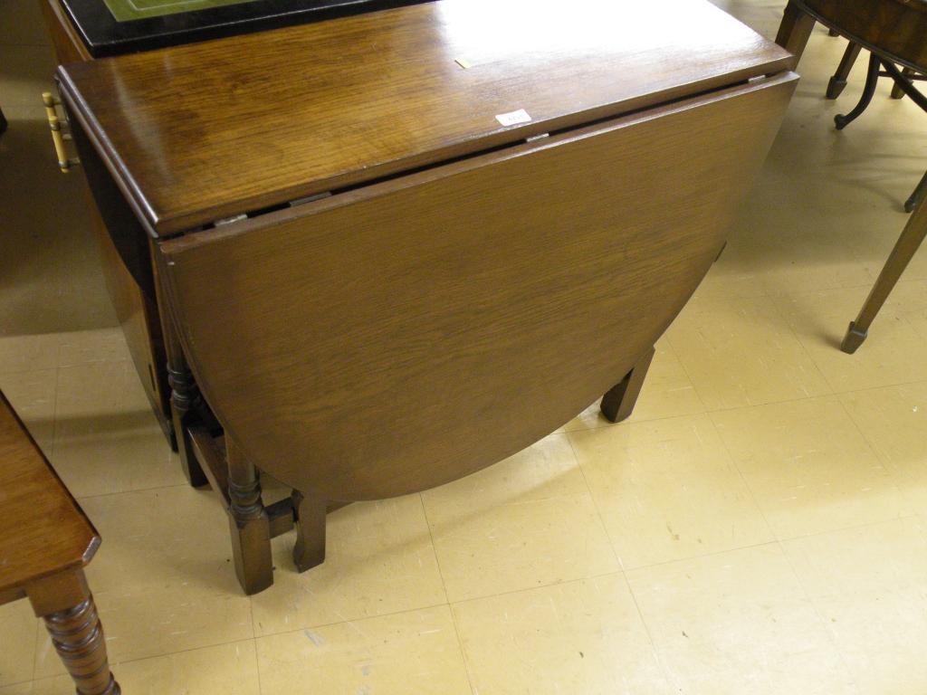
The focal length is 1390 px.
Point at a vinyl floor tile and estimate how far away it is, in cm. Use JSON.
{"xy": [668, 490], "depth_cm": 186.1}
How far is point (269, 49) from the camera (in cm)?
144.1
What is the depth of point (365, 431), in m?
1.493
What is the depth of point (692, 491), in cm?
186.1
